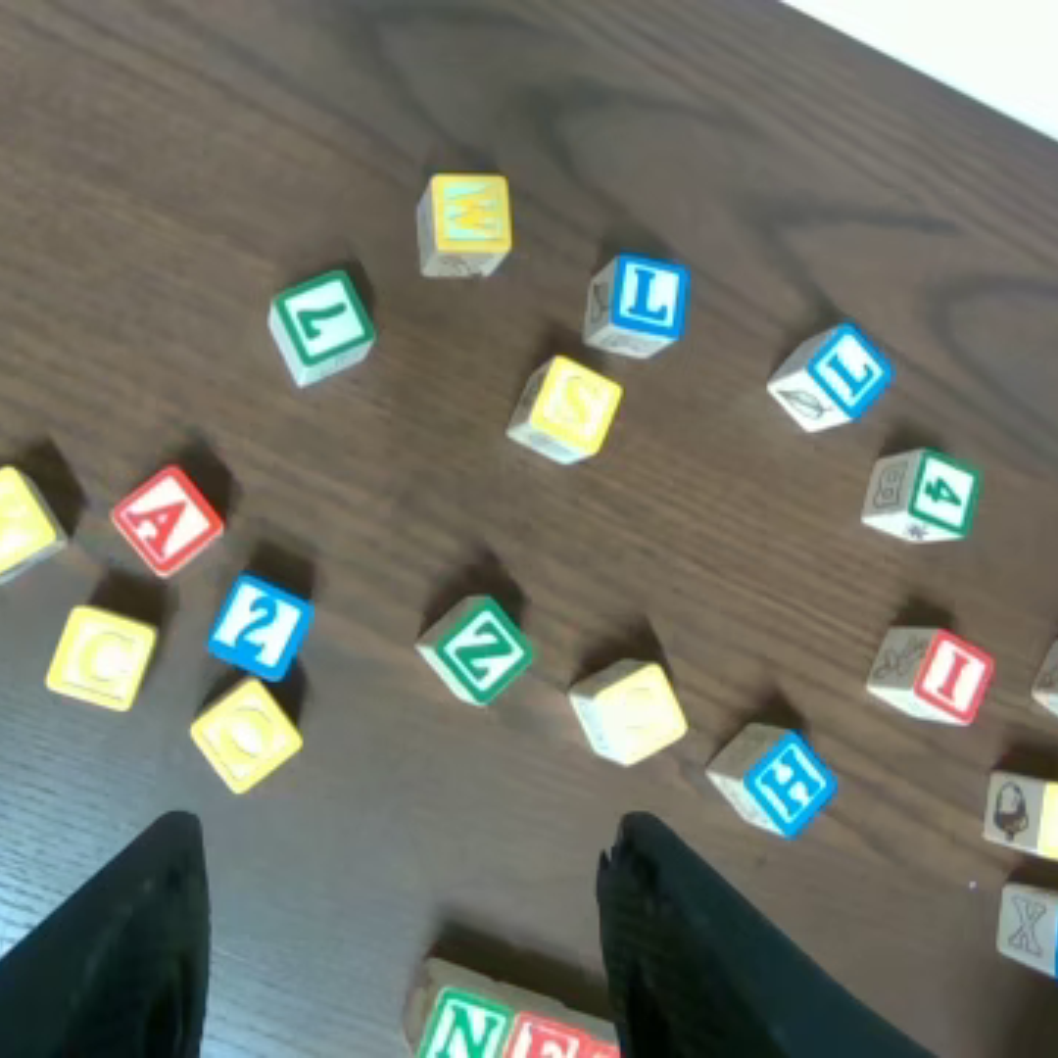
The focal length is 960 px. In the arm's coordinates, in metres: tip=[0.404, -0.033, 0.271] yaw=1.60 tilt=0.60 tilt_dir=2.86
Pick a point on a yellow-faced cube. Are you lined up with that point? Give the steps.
Yellow-faced cube: pixel (245, 733)
Going straight down, the gripper lands at: (249, 699)
Offset right in the picture ≈ -0.001 m
Offset up in the picture ≈ -0.012 m
Picture right, in the arm's axes = (cos(yaw), sin(yaw)) = (cos(1.60), sin(1.60)) = (-0.029, 1.000)
Picture up, in the arm's axes = (-sin(yaw), cos(yaw)) = (-1.000, -0.029)
Move = offset right × picture right + offset up × picture up = -0.001 × (-0.029, 1.000) + (-0.012) × (-1.000, -0.029) = (0.012, -0.001) m
Target = tip + move = (0.404, -0.033) + (0.012, -0.001) = (0.416, -0.034) m
Distance to move = √(0.012² + (-0.001)²) = 0.012 m
Lined up (within 0.02 m)? 0.012 < 0.02, so yes
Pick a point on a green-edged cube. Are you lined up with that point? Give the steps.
Green-edged cube: pixel (321, 327)
Going straight down, the gripper lands at: (249, 699)
Offset right in the picture ≈ 0.022 m
Offset up in the picture ≈ 0.135 m
Picture right, in the arm's axes = (cos(yaw), sin(yaw)) = (cos(1.60), sin(1.60)) = (-0.029, 1.000)
Picture up, in the arm's axes = (-sin(yaw), cos(yaw)) = (-1.000, -0.029)
Move = offset right × picture right + offset up × picture up = 0.022 × (-0.029, 1.000) + 0.135 × (-1.000, -0.029) = (-0.136, 0.018) m
Target = tip + move = (0.404, -0.033) + (-0.136, 0.018) = (0.268, -0.015) m
Distance to move = √((-0.136)² + 0.018²) = 0.137 m
Lined up (within 0.02 m)? 0.137 ≥ 0.02, so no
